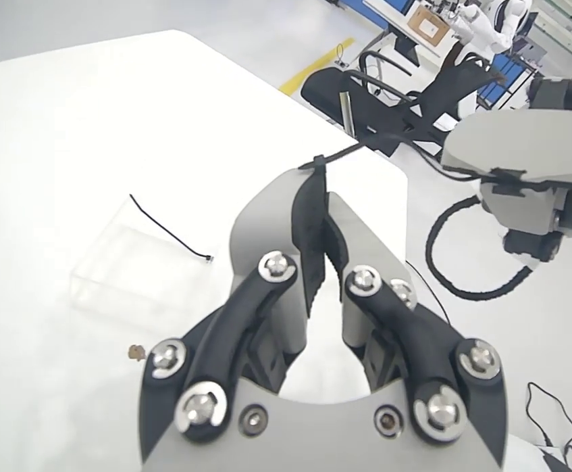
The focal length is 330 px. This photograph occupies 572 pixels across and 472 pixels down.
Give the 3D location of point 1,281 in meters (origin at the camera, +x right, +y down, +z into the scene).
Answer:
(-0.214, 0.034, 0.259)

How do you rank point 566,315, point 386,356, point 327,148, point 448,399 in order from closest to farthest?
point 448,399 → point 386,356 → point 327,148 → point 566,315

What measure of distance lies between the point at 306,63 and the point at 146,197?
10.332 ft

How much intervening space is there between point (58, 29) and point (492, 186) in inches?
85.89

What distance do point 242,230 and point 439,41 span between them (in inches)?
93.92

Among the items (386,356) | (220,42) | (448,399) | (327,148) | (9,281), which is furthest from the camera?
(220,42)

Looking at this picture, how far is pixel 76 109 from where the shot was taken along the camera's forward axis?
1.309 feet

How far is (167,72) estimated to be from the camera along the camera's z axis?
0.540 m

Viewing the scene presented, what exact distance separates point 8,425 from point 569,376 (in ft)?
7.588

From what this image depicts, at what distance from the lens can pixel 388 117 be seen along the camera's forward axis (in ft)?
4.216

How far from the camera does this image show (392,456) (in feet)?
0.185

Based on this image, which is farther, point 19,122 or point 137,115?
point 137,115

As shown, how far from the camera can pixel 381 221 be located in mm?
536

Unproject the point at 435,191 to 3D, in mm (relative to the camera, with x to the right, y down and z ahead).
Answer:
(1198, -345, 2460)

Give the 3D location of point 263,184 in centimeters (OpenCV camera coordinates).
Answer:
(-3.2, -7.4, 46.6)

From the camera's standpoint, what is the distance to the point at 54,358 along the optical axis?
24.6cm

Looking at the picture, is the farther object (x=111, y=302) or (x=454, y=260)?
(x=454, y=260)

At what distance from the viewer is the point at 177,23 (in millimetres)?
2244

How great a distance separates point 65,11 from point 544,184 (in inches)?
94.45

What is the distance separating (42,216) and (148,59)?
1.216 ft

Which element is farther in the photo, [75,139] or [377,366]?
[75,139]

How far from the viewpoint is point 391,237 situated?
519 millimetres

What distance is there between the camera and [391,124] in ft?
4.205
